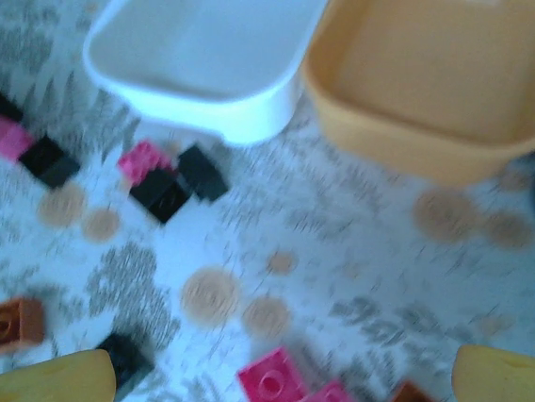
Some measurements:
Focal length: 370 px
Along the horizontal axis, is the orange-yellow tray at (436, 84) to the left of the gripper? no
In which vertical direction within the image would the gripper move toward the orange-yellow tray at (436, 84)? up
